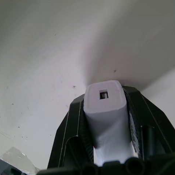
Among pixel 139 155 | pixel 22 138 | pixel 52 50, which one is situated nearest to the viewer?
pixel 139 155

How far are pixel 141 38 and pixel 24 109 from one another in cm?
11.1

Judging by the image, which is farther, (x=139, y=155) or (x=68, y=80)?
(x=68, y=80)

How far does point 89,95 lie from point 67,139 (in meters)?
0.03

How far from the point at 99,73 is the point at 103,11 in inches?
1.43

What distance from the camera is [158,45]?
7.7 centimetres

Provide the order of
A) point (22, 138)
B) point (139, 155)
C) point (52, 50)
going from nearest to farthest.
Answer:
point (139, 155), point (52, 50), point (22, 138)

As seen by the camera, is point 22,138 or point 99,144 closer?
point 99,144

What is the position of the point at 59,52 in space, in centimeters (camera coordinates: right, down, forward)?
(-1.8, -2.2, 9.2)

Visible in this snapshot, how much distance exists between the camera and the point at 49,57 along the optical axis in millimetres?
95

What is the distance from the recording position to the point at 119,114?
0.07m

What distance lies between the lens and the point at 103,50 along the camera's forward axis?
0.09m

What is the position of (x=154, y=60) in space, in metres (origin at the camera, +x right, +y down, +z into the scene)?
(0.039, -0.015, 0.082)

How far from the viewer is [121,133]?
76 mm

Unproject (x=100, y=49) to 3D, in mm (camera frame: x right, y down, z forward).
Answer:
(8, -23, 86)

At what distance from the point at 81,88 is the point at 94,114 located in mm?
36

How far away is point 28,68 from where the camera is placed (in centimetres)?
10.4

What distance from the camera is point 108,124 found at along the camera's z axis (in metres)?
0.07

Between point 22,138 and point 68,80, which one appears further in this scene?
point 22,138

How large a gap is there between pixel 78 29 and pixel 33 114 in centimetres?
9.0

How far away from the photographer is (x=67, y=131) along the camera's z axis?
65mm

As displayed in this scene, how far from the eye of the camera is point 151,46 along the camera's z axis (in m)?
0.08

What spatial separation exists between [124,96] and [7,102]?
0.351 ft
